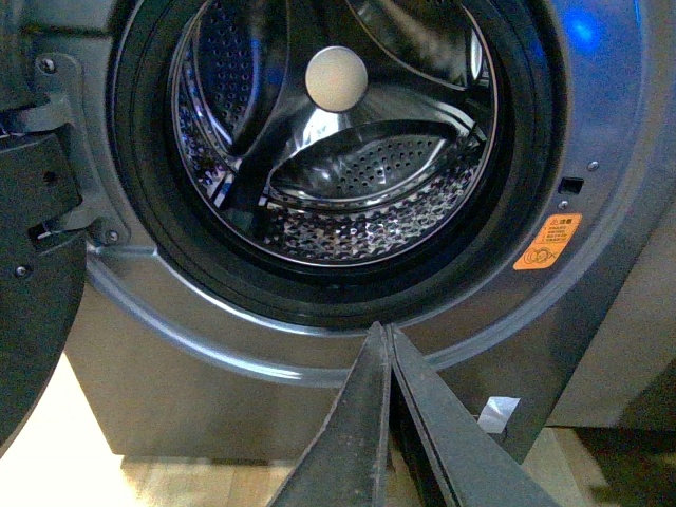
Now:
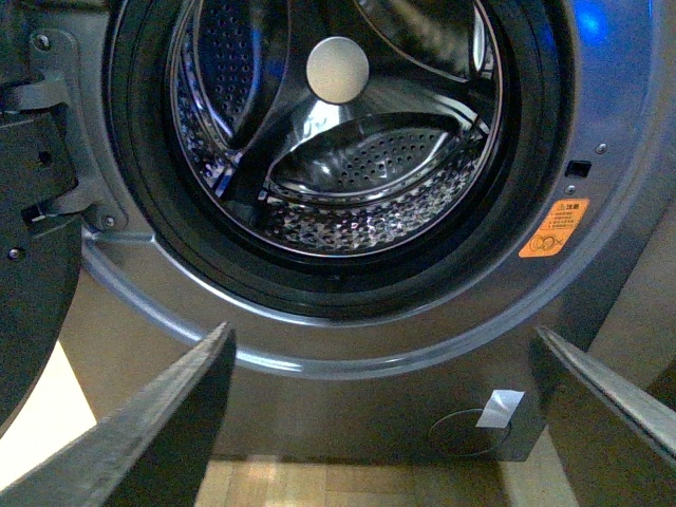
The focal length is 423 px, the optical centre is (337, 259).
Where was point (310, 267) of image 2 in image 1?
[310, 277]
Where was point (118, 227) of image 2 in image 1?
[121, 241]
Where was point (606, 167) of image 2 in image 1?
[599, 183]
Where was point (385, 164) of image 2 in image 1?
[383, 170]
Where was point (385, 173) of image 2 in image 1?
[383, 179]
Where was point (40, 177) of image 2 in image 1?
[46, 196]
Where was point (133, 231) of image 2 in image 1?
[136, 245]
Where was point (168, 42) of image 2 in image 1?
[170, 63]
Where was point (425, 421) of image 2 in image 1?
hidden
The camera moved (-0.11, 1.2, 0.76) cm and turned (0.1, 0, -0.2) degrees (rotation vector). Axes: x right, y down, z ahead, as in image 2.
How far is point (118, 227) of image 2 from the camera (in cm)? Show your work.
In image 1: (121, 241)
Lens distortion: small
Without the rotation = (121, 241) rotated by (-0.1, 0, 0.2) degrees = (121, 241)
Shift in y = 241 - 227 = 14 px
Pixels from centre = 241 - 259 = -18 px
Depth = (focal length * move down - pixels from centre * move ahead) / shift = (423 * 1.2 - (-18) * 0.76) / 14 = (507.6 - (-13.68)) / 14 = 521.28 / 14 = 37.2 cm
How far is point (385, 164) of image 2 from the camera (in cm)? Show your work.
In image 1: (383, 170)
Lens distortion: small
Without the rotation = (383, 170) rotated by (-0.1, 0, 0.2) degrees = (383, 171)
Shift in y = 171 - 164 = 7 px, too small to triangulate
Depth: about 80.6 cm
